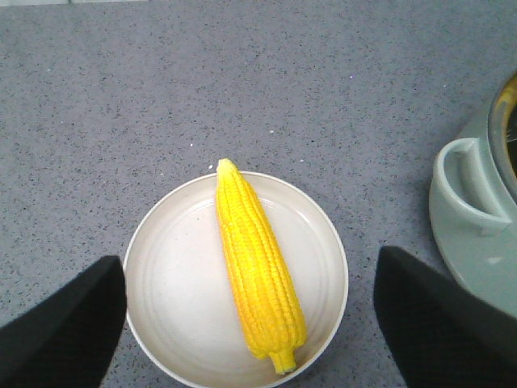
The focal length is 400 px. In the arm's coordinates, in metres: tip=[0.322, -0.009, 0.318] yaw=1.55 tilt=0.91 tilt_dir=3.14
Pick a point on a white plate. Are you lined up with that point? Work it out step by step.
White plate: pixel (182, 313)
Spot straight below the gripper: (250, 362)
Offset right in the image ≈ -0.059 m
Offset up in the image ≈ 0.040 m
Image right, in the arm's axes = (cos(yaw), sin(yaw)) = (cos(1.55), sin(1.55)) = (0.021, 1.000)
Image up, in the arm's axes = (-sin(yaw), cos(yaw)) = (-1.000, 0.021)
Move = offset right · image right + offset up · image up = -0.059 · (0.021, 1.000) + 0.040 · (-1.000, 0.021) = (-0.041, -0.058) m
New position = tip + move = (0.322, -0.009) + (-0.041, -0.058) = (0.281, -0.067) m
Distance to move = √((-0.041)² + (-0.058)²) = 0.071 m
Lined up (within 0.02 m)? 0.071 ≥ 0.02, so no
